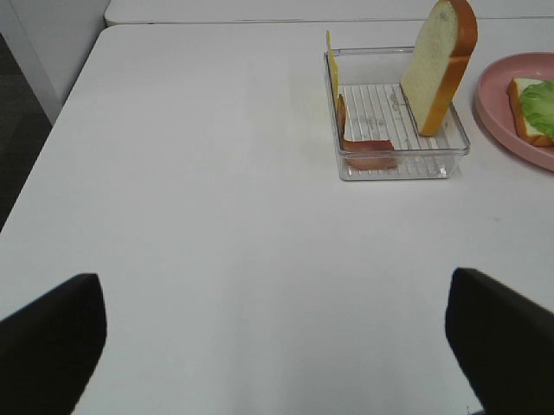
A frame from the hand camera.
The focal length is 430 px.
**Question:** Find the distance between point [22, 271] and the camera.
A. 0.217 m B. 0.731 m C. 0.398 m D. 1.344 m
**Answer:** C

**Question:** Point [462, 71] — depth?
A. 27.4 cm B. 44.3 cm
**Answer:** B

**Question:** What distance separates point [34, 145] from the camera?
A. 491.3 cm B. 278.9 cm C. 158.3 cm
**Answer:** C

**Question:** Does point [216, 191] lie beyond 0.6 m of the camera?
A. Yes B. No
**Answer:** B

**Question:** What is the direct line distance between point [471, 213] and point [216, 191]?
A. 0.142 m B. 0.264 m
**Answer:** B

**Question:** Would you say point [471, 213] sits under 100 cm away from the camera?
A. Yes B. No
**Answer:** A

